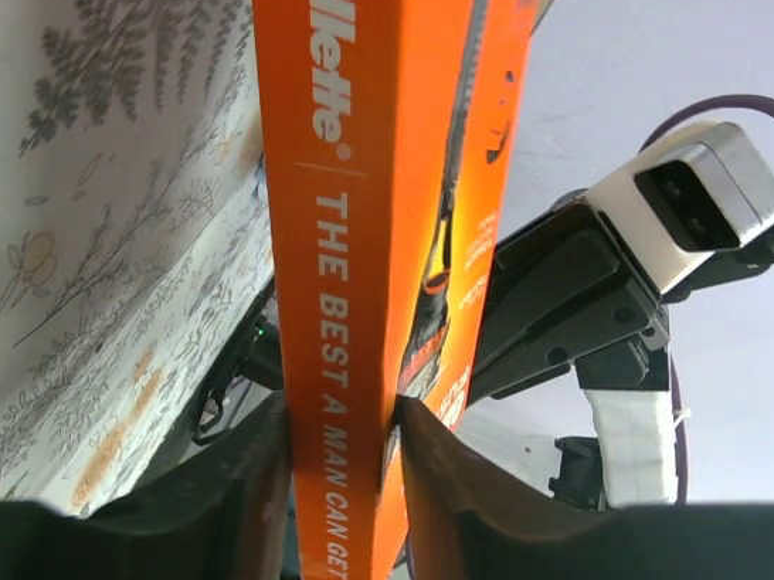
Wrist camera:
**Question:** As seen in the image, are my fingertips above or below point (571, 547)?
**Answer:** Above.

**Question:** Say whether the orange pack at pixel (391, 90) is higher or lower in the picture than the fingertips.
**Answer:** Higher.

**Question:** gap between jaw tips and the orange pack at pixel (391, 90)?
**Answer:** 3.4 inches.

